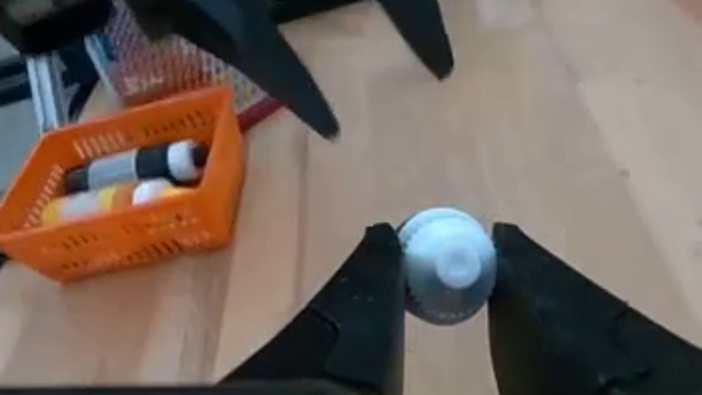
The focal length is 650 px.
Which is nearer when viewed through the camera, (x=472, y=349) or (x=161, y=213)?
(x=472, y=349)

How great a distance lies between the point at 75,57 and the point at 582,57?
46.1cm

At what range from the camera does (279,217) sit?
1.372 feet

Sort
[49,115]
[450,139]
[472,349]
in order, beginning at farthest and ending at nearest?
[49,115] → [450,139] → [472,349]

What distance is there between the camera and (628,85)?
402 millimetres

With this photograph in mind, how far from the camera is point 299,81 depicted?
0.188m

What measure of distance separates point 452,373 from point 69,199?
277 mm

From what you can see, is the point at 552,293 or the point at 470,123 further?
the point at 470,123

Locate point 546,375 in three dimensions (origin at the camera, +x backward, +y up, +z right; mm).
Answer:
(-73, -20, 22)

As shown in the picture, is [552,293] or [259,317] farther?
[259,317]

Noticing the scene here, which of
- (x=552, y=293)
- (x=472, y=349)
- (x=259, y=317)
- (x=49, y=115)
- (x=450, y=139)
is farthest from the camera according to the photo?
(x=49, y=115)

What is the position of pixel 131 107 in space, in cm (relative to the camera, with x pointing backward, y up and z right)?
(-48.0, 6.7, -16.1)

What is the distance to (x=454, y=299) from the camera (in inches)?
3.58

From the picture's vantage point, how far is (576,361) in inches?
2.55

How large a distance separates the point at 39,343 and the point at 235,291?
0.127 metres

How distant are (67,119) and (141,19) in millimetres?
436

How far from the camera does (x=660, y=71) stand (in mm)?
402

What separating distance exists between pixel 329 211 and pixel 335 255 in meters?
0.038

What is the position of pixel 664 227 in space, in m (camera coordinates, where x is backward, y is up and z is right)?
(-0.320, -0.015, 0.157)

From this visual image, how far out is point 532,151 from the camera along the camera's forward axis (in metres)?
0.387

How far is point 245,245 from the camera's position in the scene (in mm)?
408

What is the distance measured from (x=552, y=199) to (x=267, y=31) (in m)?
0.222

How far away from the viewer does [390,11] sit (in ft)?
0.703
